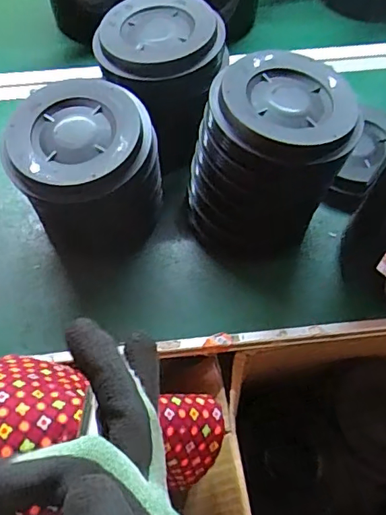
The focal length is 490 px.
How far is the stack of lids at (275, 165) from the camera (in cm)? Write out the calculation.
Edge pixels: (275, 49), (275, 252)
Actual size ≈ 18.0 cm
Size in pixels = 252 − 49 = 203 px
Distance = focal length × actual size ÷ size in pixels = 490 × 18.0 ÷ 203 = 43.4 cm
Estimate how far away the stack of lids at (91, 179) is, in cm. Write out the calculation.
Edge pixels: (78, 79), (78, 258)
Actual size ≈ 16.2 cm
Size in pixels = 258 − 79 = 179 px
Distance = focal length × actual size ÷ size in pixels = 490 × 16.2 ÷ 179 = 44.3 cm
